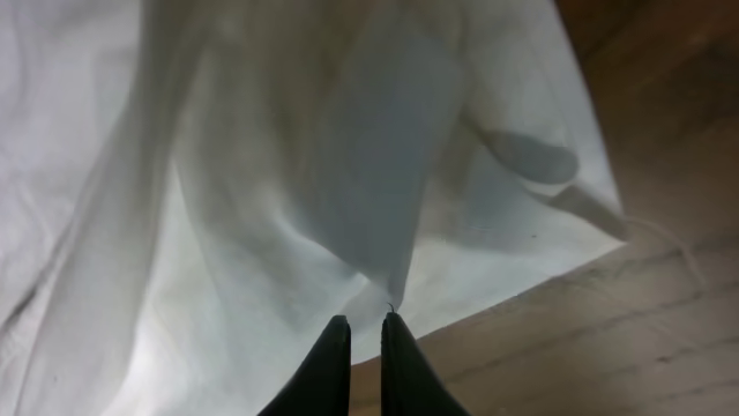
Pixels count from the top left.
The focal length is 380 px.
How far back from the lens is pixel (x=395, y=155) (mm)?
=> 109
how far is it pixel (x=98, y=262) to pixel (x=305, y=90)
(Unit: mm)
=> 117
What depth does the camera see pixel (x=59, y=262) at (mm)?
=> 157
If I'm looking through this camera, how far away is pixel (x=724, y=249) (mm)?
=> 99
